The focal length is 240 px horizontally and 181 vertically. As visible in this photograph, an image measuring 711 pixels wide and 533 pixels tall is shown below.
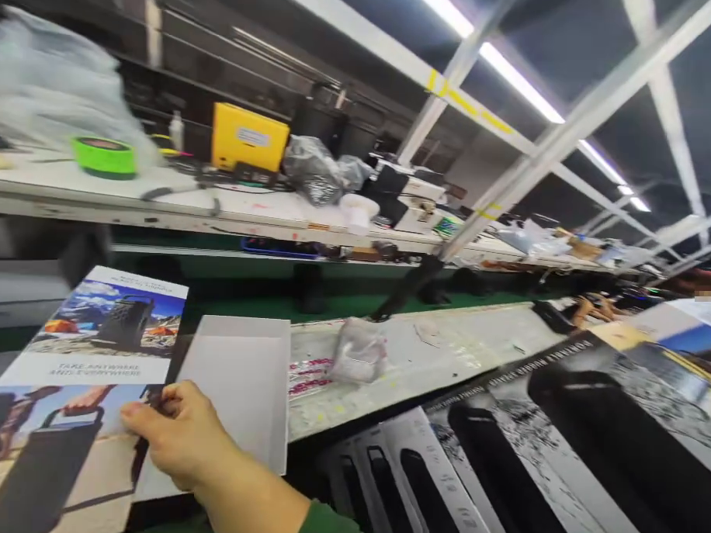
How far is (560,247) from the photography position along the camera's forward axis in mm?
1039

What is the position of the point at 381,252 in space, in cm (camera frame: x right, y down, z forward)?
(6.4, -4.6, 59.6)

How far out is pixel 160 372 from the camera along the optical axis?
29.0 centimetres

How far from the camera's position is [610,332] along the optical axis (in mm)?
294

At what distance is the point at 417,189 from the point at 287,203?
0.968ft

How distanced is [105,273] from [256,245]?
69.0 cm

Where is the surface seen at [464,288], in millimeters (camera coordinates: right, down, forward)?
(657, 181, 1473)

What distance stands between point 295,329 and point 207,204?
52.9 cm

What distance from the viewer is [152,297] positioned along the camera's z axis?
367 mm

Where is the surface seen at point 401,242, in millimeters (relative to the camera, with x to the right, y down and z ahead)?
(107, -76, 573)

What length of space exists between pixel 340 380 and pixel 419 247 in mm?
499

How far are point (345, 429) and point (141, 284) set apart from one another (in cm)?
76.6

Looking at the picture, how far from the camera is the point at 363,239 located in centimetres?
54.7

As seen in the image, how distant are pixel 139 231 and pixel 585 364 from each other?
1.335m

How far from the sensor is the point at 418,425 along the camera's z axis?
19.48 inches

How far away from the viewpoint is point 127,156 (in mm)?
337

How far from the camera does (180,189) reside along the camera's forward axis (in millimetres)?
374

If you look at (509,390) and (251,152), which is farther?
(251,152)

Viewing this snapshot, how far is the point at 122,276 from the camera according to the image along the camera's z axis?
37.4 centimetres
